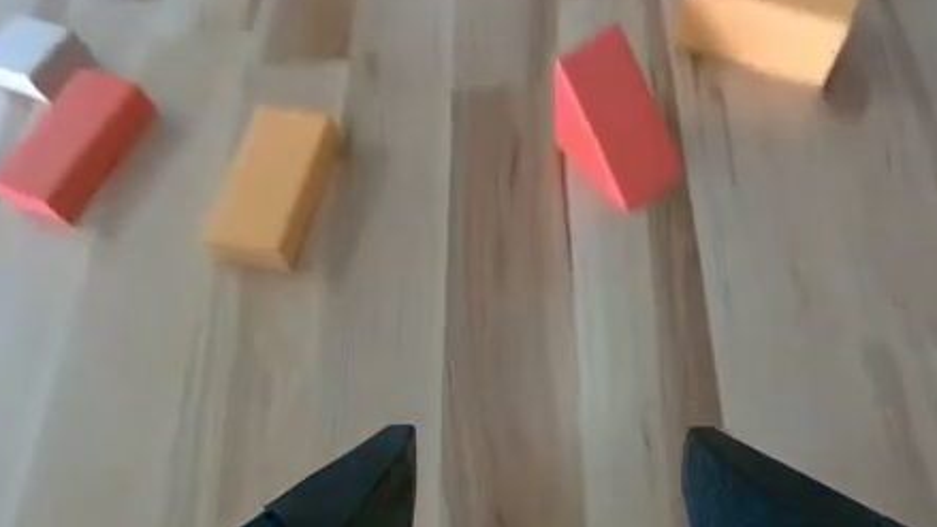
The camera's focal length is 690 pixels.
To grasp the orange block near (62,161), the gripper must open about 3 centimeters.
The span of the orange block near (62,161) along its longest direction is 6 centimeters.
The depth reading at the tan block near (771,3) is 25 centimeters.
